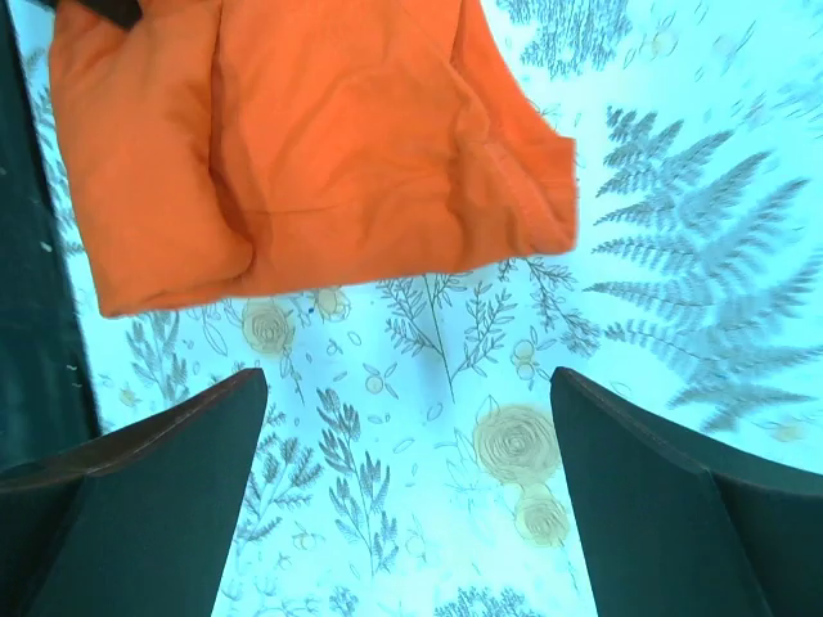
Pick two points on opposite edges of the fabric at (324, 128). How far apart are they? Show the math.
Physical size ≈ 20.7 cm
Endpoints: (66, 161), (529, 103)
Apparent size = √((529 - 66)² + (161 - 103)²) = 467 px
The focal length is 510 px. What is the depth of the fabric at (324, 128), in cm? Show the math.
Distance from the camera = focal length × physical size / apparent size = 510 × 20.7 / 467 = 22.6 cm
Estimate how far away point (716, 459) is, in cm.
8.1
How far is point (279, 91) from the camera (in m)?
0.23
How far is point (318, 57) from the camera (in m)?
0.23
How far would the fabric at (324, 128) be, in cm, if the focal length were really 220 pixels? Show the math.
Distance from the camera = focal length × physical size / apparent size = 220 × 20.7 / 467 = 9.8 cm
